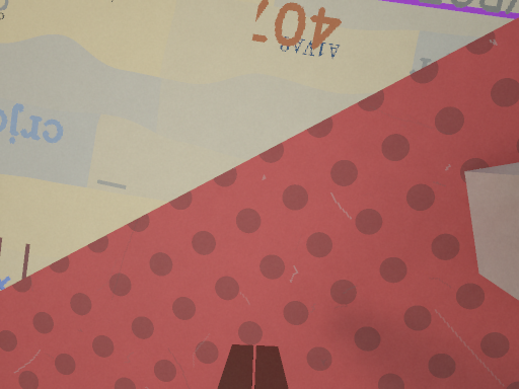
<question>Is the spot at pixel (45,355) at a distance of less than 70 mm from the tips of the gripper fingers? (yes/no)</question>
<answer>No</answer>
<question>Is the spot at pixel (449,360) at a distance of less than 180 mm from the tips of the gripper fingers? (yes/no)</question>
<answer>Yes</answer>
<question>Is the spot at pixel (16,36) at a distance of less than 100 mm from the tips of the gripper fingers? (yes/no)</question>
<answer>No</answer>
